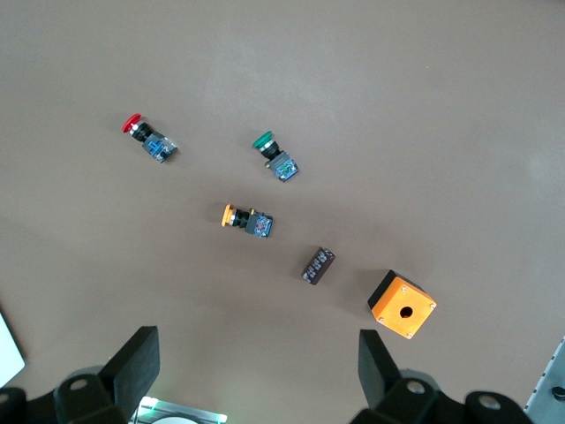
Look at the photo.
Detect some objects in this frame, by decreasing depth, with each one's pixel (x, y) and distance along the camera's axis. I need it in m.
- black rectangular block: [323, 258]; 0.582 m
- yellow push button switch: [400, 305]; 0.561 m

